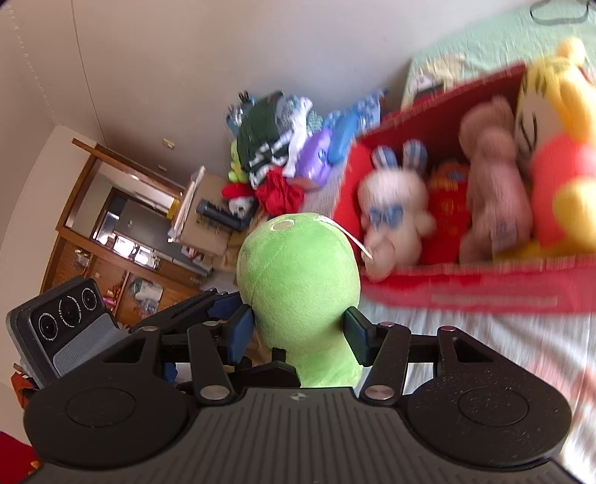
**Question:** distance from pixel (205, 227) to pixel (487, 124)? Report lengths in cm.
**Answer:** About 118.4 cm.

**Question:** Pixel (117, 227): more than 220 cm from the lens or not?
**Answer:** Yes.

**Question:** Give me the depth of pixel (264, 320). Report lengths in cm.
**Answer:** About 12.7 cm.

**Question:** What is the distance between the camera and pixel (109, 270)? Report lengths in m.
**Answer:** About 2.176 m.

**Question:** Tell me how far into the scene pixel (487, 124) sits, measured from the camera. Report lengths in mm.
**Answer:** About 186 mm.

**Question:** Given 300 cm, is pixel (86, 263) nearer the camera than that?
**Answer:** Yes.

